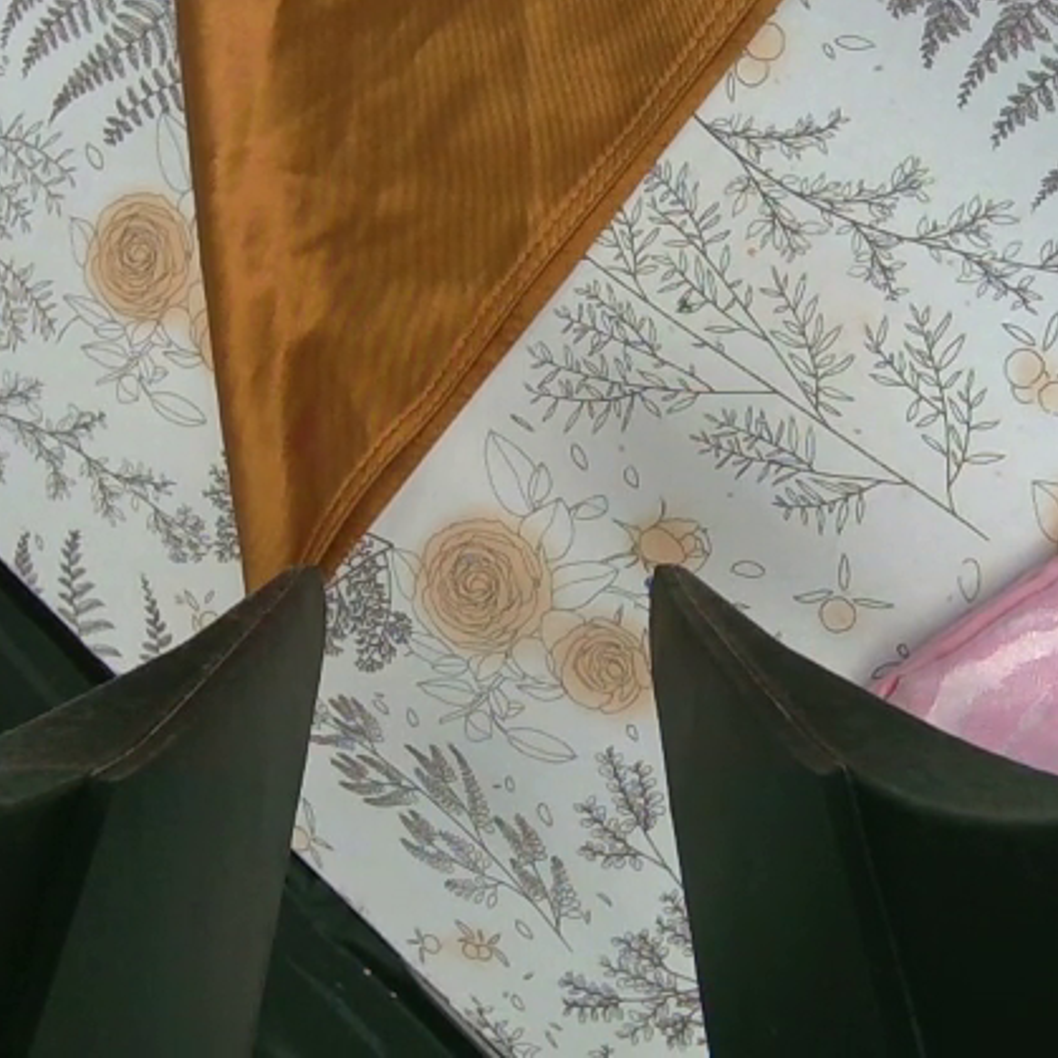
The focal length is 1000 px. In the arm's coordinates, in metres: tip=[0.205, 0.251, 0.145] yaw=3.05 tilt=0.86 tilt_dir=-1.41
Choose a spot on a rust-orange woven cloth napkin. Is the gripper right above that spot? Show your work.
Rust-orange woven cloth napkin: at (450, 46)
Spot straight below the gripper: (624, 512)
Gap right in the image ≈ -0.047 m
Gap up in the image ≈ 0.129 m
Image right, in the arm's axes = (cos(yaw), sin(yaw)) = (cos(3.05), sin(3.05)) = (-0.996, 0.091)
Image up, in the arm's axes = (-sin(yaw), cos(yaw)) = (-0.091, -0.996)
Move = gap right · image right + gap up · image up = -0.047 · (-0.996, 0.091) + 0.129 · (-0.091, -0.996) = (0.035, -0.133) m
New position = tip + move = (0.205, 0.251) + (0.035, -0.133) = (0.240, 0.118) m
Distance to move = √(0.035² + (-0.133)²) = 0.138 m
Lined up (within 0.02 m)? 0.138 ≥ 0.02, so no
